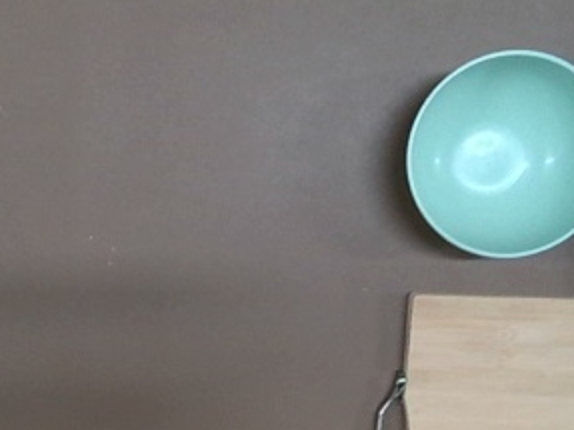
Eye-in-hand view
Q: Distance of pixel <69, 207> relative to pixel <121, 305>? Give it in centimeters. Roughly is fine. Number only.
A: 8
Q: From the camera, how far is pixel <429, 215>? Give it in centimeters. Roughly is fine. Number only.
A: 54
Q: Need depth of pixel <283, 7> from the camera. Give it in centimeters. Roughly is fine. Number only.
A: 58
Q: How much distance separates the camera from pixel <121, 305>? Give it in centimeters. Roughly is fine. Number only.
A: 58
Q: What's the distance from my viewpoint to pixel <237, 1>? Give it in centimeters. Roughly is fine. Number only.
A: 58
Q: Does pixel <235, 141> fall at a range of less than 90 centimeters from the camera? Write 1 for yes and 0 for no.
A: 1
